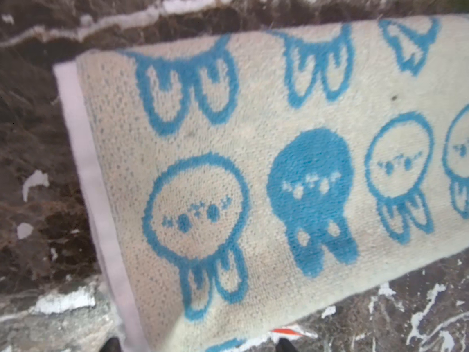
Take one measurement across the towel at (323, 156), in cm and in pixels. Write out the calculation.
Real size ≈ 11.7 cm
Edges: (294, 28), (355, 293)
Size in the image = √((355 − 294)² + (293 − 28)²) = 272 px
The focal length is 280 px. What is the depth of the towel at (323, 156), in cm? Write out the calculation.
Distance = focal length × real size / size in the image = 280 × 11.7 / 272 = 12.0 cm
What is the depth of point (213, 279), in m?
0.117
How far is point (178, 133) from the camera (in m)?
0.102
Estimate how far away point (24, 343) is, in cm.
11.9
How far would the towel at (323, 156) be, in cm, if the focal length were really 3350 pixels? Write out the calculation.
Distance = focal length × real size / size in the image = 3350 × 11.7 / 272 = 144.1 cm
